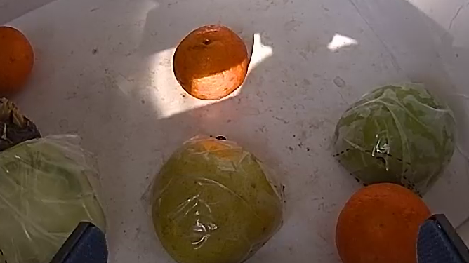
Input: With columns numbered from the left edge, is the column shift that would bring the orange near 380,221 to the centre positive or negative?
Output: negative
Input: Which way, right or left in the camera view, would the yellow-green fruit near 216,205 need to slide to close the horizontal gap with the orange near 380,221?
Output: right
